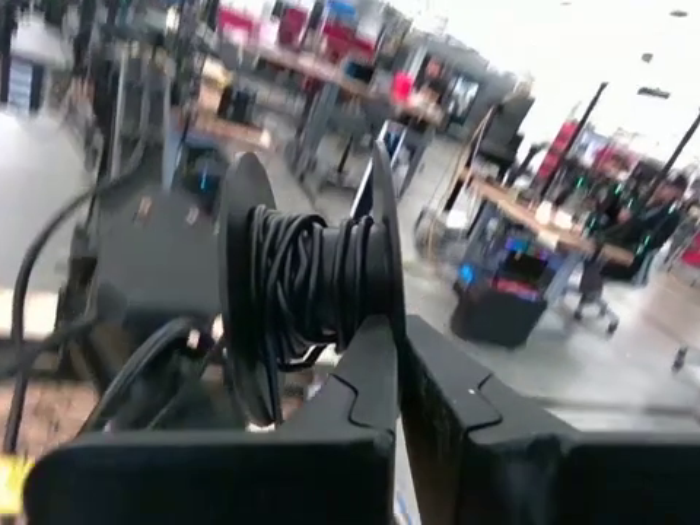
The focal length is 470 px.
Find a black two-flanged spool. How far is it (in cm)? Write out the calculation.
Pixel: (309, 271)
Opposite edges: (220, 291), (402, 278)
Span in pixels = √((402 − 220)² + (291 − 278)²) = 182 px
True span ≈ 4.1 cm
Depth = focal length × true span ÷ span in pixels = 470 × 4.1 ÷ 182 = 10.6 cm
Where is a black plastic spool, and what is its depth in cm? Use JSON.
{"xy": [241, 347], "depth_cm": 11.0}
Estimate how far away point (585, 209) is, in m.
3.405
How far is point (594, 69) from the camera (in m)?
4.312
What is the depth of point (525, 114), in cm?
376.7
